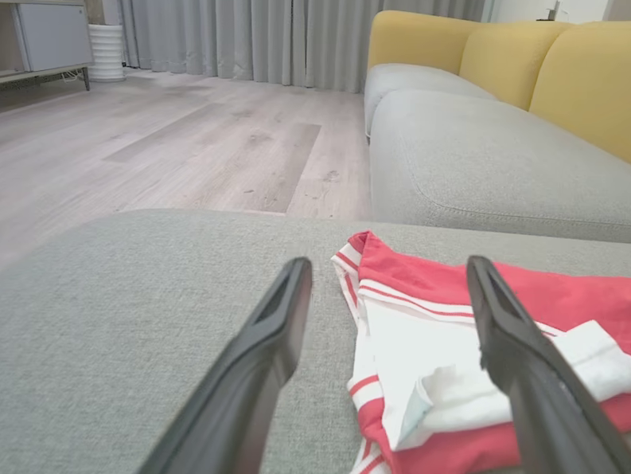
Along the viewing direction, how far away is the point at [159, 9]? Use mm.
3325
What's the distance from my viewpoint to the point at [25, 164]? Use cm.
148.5
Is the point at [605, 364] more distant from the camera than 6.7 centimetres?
Yes.
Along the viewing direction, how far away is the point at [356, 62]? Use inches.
132.2
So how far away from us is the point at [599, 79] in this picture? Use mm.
979
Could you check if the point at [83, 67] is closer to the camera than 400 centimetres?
Yes.
